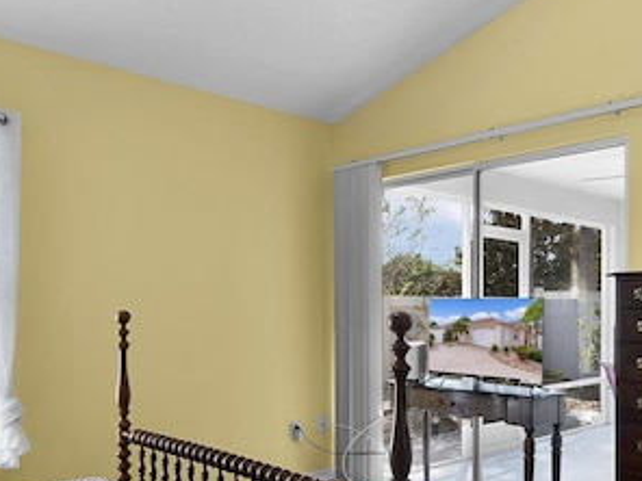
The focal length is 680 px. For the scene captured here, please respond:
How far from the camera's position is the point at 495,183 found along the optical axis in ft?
13.3

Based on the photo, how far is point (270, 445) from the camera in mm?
4341

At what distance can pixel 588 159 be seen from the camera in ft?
11.9

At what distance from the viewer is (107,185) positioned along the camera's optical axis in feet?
12.4

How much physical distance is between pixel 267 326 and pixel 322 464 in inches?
42.0

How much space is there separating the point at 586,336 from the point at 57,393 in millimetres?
2765

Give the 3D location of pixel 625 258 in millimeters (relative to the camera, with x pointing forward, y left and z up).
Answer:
(3356, -1513, -101)

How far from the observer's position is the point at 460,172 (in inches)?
166

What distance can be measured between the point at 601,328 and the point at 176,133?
2.62 meters

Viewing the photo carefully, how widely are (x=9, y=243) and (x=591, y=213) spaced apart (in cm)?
294

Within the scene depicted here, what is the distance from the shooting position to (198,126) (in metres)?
4.21

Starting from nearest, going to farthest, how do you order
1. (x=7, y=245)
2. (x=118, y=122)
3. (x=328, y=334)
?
1. (x=7, y=245)
2. (x=118, y=122)
3. (x=328, y=334)

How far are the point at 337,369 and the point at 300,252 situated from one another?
0.84 metres

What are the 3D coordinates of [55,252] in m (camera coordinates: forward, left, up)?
(3.53, 1.36, -0.07)

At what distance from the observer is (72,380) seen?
3507 millimetres

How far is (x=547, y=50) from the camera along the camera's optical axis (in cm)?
372

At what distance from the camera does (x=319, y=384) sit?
15.3ft

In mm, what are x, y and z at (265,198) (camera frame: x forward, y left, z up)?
(4525, 359, 258)

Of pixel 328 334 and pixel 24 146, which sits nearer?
pixel 24 146

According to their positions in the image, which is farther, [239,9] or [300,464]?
[300,464]

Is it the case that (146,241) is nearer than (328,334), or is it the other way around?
(146,241)

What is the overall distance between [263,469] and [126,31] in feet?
8.16

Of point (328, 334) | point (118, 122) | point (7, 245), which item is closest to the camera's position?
point (7, 245)
